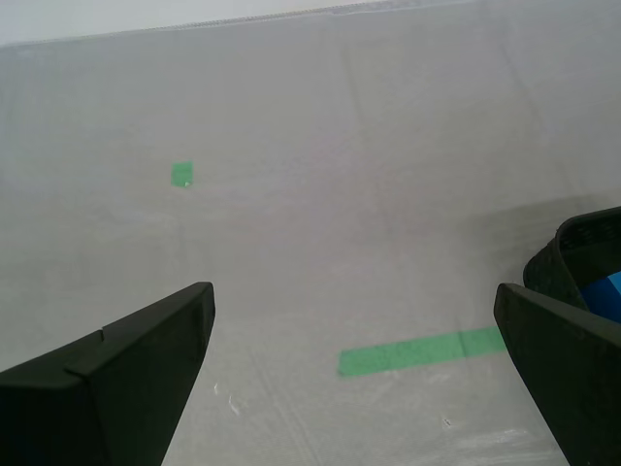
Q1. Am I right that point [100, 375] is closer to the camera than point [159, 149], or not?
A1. Yes.

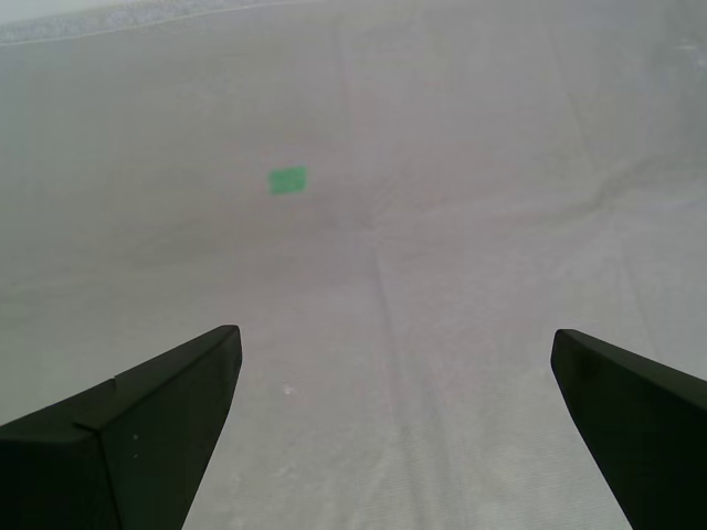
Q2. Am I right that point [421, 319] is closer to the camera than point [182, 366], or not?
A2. No.

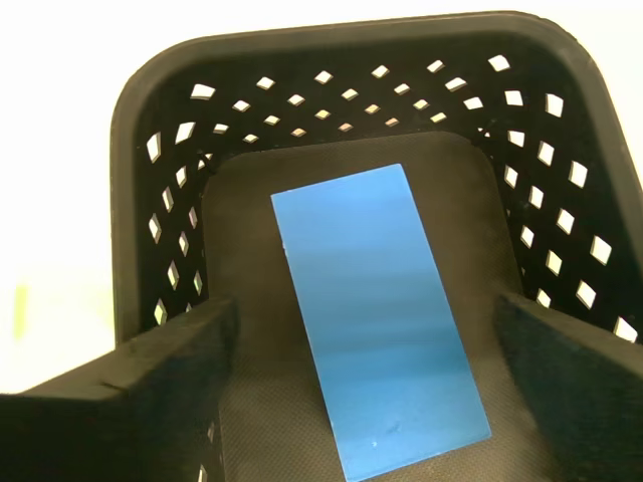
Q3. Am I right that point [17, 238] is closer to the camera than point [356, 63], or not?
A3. No.

